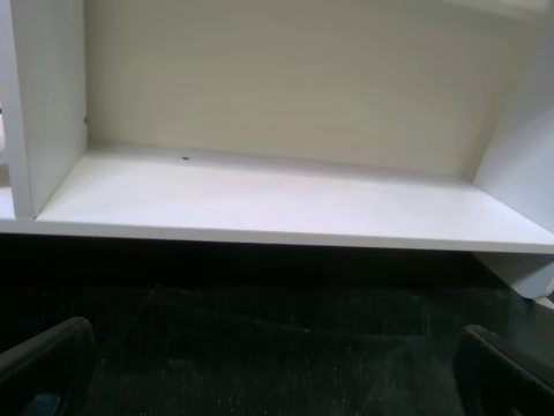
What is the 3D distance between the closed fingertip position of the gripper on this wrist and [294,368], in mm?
237

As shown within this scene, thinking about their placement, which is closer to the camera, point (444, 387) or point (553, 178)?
point (444, 387)

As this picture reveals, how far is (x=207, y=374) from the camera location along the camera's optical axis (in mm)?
293

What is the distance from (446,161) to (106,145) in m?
0.48

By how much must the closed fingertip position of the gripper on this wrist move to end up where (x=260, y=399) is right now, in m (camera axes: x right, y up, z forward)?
(-0.012, -0.112, 0.181)

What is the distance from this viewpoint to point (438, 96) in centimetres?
52.7

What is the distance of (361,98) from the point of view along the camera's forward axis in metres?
0.51

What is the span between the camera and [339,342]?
1.138 ft

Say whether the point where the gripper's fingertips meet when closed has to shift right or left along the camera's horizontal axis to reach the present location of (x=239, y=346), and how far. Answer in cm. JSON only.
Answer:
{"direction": "left", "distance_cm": 3.2}

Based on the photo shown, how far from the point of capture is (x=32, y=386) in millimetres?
73

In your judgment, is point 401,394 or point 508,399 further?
point 401,394

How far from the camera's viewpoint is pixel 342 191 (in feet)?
1.48

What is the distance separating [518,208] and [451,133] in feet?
0.46

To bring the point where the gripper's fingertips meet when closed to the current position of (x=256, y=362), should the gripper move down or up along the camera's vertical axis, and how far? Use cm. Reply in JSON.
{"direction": "down", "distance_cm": 9.6}

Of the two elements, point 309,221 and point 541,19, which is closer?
point 309,221

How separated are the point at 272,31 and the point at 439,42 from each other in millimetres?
219

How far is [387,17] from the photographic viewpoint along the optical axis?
46.6cm

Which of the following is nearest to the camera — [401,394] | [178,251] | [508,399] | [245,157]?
[508,399]

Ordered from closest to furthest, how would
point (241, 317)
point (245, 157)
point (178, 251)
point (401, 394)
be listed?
point (401, 394), point (241, 317), point (178, 251), point (245, 157)

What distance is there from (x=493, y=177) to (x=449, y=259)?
5.75 inches

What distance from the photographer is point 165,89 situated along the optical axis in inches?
18.04

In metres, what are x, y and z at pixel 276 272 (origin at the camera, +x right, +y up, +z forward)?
(-0.001, -0.073, 0.433)

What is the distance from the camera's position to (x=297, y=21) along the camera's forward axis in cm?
44.9

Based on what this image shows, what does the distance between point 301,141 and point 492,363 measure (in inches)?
18.07

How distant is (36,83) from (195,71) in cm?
20.6

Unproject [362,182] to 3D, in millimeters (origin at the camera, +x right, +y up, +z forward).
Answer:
(112, 34, 493)

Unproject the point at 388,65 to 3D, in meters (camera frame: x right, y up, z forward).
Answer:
(0.145, 0.186, 0.494)
